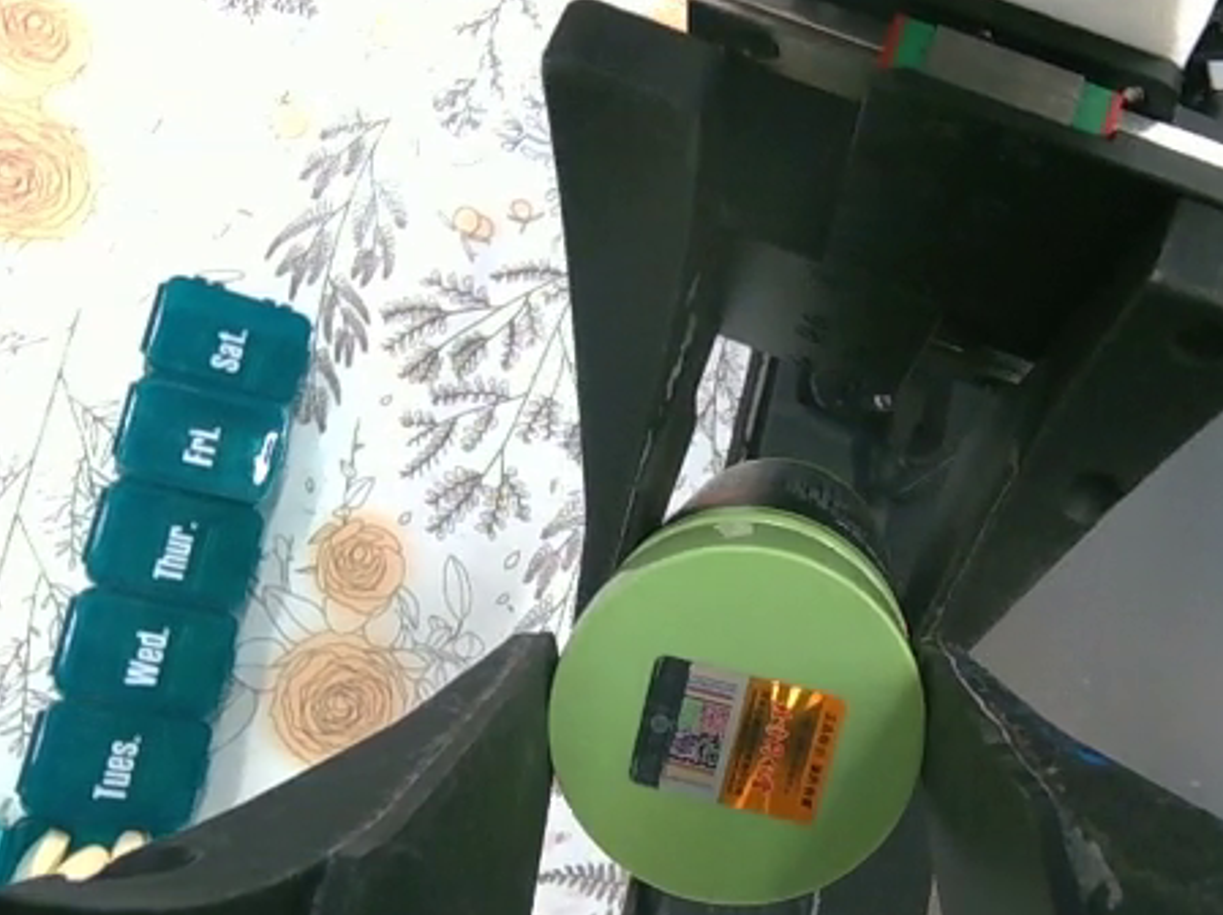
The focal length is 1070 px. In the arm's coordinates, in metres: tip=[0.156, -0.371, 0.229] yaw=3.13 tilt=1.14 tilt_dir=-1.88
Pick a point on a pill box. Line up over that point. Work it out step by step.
Pill box: pixel (134, 654)
Spot straight below the gripper: (737, 664)
Offset right in the picture: about -0.068 m
Offset up in the picture: about 0.008 m
Picture right, in the arm's axes = (cos(yaw), sin(yaw)) = (cos(3.13), sin(3.13)) = (-1.000, 0.012)
Picture up, in the arm's axes = (-sin(yaw), cos(yaw)) = (-0.012, -1.000)
Move = offset right * picture right + offset up * picture up = -0.068 * (-1.000, 0.012) + 0.008 * (-0.012, -1.000) = (0.068, -0.009) m
Goal = tip + move = (0.156, -0.371) + (0.068, -0.009) = (0.224, -0.380) m
Distance to move = sqrt(0.068^2 + (-0.009)^2) = 0.069 m
Lined up already (within 0.02 m)? 0.069 >= 0.02, so no
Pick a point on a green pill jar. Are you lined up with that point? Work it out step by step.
Green pill jar: pixel (734, 695)
Spot straight below the gripper: (737, 664)
Offset right in the picture: about -0.007 m
Offset up in the picture: about -0.004 m
Picture right, in the arm's axes = (cos(yaw), sin(yaw)) = (cos(3.13), sin(3.13)) = (-1.000, 0.012)
Picture up, in the arm's axes = (-sin(yaw), cos(yaw)) = (-0.012, -1.000)
Move = offset right * picture right + offset up * picture up = -0.007 * (-1.000, 0.012) + (-0.004) * (-0.012, -1.000) = (0.007, 0.004) m
Goal = tip + move = (0.156, -0.371) + (0.007, 0.004) = (0.163, -0.367) m
Distance to move = sqrt(0.007^2 + 0.004^2) = 0.008 m
Lined up (within 0.02 m)? 0.008 < 0.02, so yes
